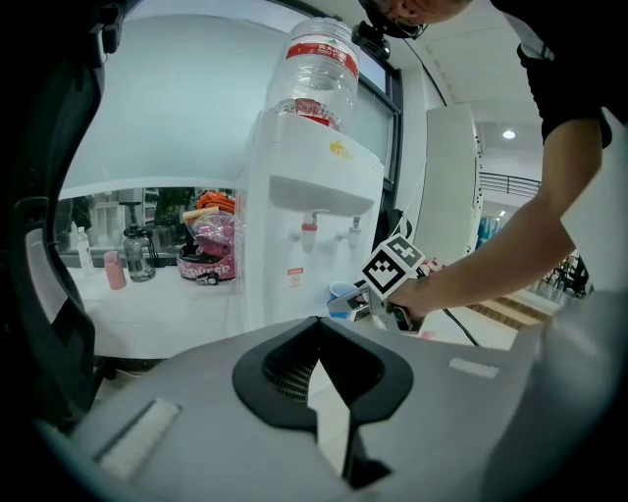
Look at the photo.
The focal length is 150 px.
depth from camera for the cup near [340, 290]
Tell me briefly.
353 millimetres from the camera.

How far does the camera sit from the point at [379, 137]? Tell me briefly.
Around 1069 millimetres.

Say the depth of the point at [260, 232]. Tell me briefly.
Maybe 203 millimetres.

The point at [416, 303]: less than 440 millimetres from camera? True or false?
true

What's the camera depth reading for the point at [180, 239]? Answer in a sentence.
The camera is 663 millimetres from the point at [180, 239].

Check whether the distance from the camera to the point at [295, 159] is below 500 millimetres. True or false?
true

Quick one: depth of the point at [216, 235]? Answer in a sentence.
I'd estimate 440 millimetres.

